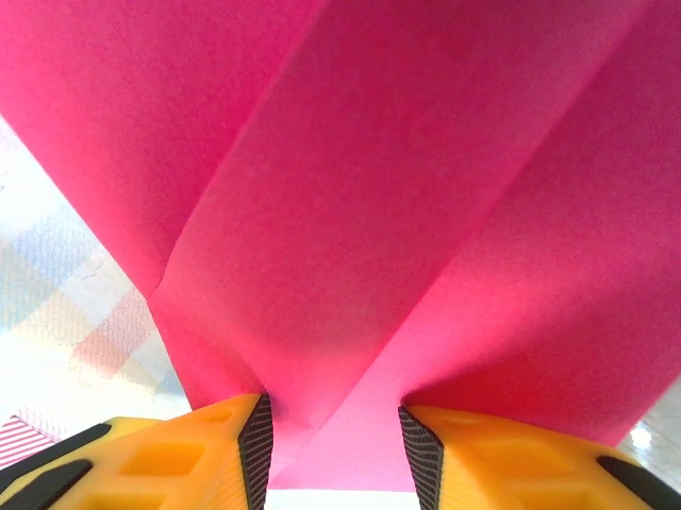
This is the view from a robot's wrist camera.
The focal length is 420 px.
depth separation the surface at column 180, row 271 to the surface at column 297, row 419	21 millimeters
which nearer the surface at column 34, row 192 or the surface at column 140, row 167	The surface at column 140, row 167
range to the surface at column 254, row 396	86 millimeters
